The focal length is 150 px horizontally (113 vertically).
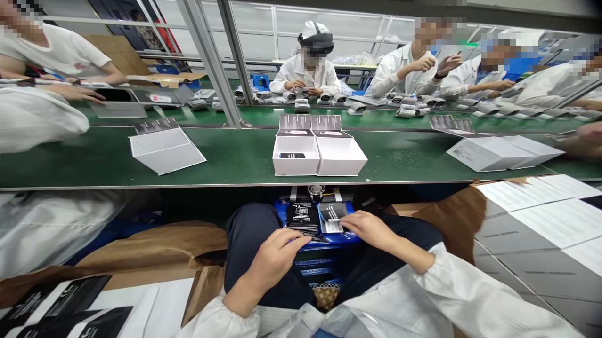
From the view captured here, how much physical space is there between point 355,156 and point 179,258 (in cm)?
55.4

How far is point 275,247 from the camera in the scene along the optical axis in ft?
0.86

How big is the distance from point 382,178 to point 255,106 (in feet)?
2.70

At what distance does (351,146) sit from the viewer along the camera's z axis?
405mm

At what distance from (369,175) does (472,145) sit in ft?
1.30

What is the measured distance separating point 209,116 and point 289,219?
76.7 cm

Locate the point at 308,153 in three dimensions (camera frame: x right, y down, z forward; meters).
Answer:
(0.025, -0.068, 0.475)

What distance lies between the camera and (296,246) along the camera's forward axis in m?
0.27

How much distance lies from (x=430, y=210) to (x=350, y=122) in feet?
2.11

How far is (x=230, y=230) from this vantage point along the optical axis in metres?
0.39

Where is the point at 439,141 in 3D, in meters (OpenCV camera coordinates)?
(0.642, -0.169, 0.652)

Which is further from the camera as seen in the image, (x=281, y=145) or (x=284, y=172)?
(x=281, y=145)

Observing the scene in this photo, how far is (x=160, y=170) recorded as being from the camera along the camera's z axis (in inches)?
15.89

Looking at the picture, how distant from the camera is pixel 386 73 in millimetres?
996

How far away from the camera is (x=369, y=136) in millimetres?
1316

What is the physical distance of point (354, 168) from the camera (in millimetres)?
383

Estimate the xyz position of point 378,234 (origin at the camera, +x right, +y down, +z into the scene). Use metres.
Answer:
(0.162, 0.182, 0.306)

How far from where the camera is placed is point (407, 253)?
28.0 cm

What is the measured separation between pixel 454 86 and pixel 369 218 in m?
1.57
